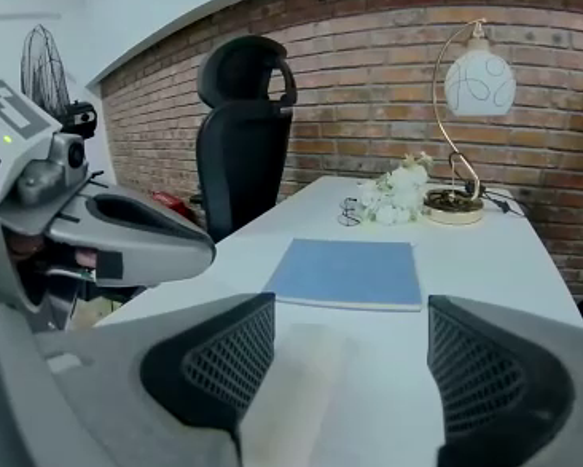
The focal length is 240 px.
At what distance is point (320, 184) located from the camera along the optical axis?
752mm

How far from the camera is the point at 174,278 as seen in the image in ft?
0.534

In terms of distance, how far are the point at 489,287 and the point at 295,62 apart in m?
0.864

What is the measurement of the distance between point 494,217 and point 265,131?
57.0 cm

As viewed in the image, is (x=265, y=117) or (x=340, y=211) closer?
(x=265, y=117)

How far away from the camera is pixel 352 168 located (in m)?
0.786

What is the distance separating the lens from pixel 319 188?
0.712 metres

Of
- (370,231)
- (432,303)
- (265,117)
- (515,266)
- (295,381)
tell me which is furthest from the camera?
(265,117)

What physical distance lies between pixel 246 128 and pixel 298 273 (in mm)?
295

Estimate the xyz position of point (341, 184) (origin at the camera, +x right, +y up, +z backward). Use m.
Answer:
(0.154, 0.152, -0.728)

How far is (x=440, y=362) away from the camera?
0.083 metres

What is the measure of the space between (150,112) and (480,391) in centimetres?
181.8

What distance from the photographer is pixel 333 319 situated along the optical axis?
0.296m

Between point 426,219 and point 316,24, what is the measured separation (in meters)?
0.718

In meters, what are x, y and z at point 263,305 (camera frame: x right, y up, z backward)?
(-0.011, -0.028, -0.096)

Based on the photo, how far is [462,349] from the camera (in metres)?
0.067

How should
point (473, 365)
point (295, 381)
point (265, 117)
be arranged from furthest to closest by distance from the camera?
point (265, 117), point (295, 381), point (473, 365)

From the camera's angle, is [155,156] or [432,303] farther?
[155,156]

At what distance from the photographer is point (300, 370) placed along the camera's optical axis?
0.246 m

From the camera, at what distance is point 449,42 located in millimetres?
423

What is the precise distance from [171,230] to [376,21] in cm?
77.8

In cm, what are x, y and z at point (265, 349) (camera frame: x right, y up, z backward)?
(-1.1, -4.6, -9.6)

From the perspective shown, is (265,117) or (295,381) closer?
(295,381)
